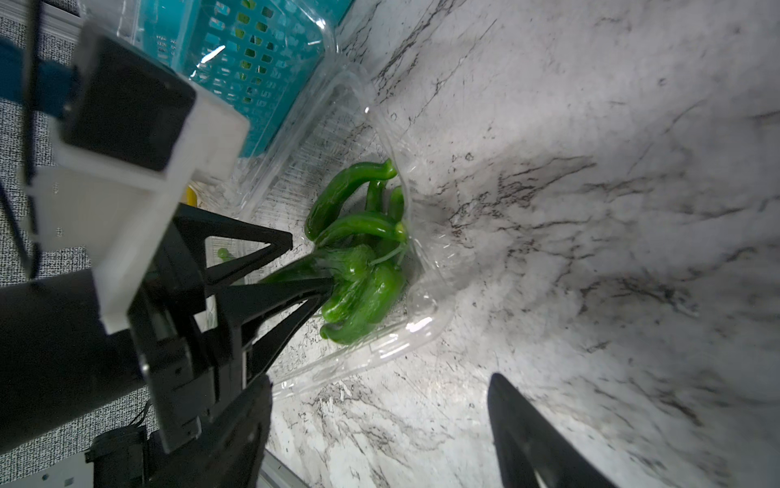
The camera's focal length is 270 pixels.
Prompt: Gripper pointing at the small green pepper seen at <367, 222> with under 0.01 meters of offset from its axis?
Options: No | Yes
Response: No

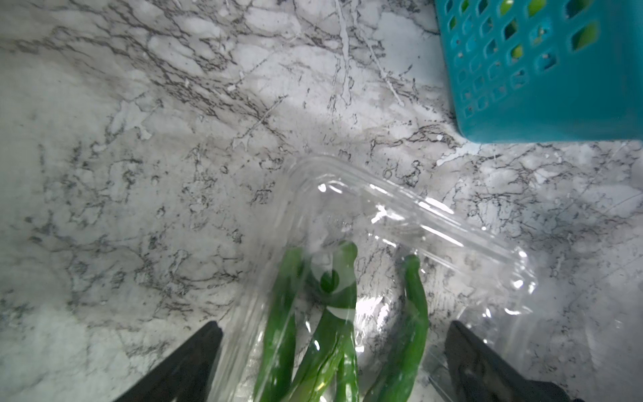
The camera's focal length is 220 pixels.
Prompt: Gripper pointing at the container seen at <333, 204> with under 0.01 meters of offset from its axis?
Options: No | Yes
Response: No

